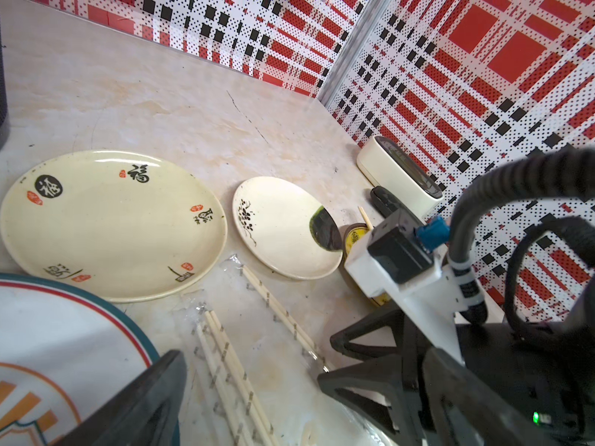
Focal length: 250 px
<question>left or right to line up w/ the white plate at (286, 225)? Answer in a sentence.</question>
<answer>In this image, the white plate at (286, 225) sits on the gripper's left.</answer>
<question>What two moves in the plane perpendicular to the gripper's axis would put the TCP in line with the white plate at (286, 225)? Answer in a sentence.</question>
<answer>In the gripper's own frame, pointing the fingers straight at the white plate at (286, 225) calls for a shift of 2.2 cm to the left and 6.3 cm down.</answer>
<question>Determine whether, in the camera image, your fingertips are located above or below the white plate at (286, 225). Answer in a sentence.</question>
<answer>In the camera image, the fingertips are below the white plate at (286, 225).</answer>
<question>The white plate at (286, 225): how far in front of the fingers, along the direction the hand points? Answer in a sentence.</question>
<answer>Projected onto the approach axis, the distance from the fingertips to the white plate at (286, 225) comes to 22.2 cm.</answer>
